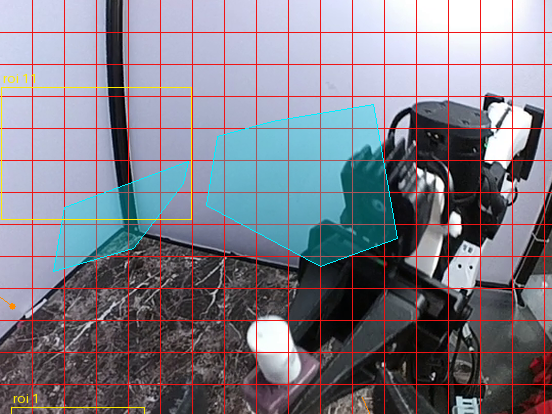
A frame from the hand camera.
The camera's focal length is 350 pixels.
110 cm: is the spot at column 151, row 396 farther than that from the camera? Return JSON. {"value": false}
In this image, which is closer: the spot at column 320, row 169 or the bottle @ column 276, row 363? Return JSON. {"value": "bottle @ column 276, row 363"}
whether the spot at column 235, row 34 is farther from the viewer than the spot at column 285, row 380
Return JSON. {"value": true}
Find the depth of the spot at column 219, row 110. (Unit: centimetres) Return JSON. {"value_cm": 72.8}
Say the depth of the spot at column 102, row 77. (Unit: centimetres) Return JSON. {"value_cm": 72.1}
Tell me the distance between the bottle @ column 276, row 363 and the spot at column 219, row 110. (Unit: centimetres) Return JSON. {"value_cm": 67.2}
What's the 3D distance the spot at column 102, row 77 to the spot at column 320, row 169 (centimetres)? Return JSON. {"value_cm": 55.0}
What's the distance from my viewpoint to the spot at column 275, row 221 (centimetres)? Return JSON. {"value_cm": 80.8}
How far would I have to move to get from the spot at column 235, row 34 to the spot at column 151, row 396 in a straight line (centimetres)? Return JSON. {"value_cm": 66.8}
